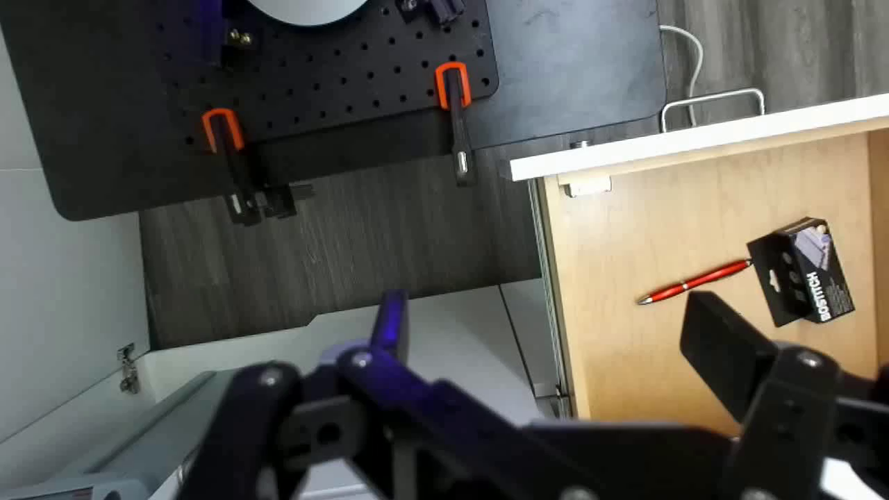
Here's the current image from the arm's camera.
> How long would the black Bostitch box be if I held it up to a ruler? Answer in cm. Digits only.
11.2
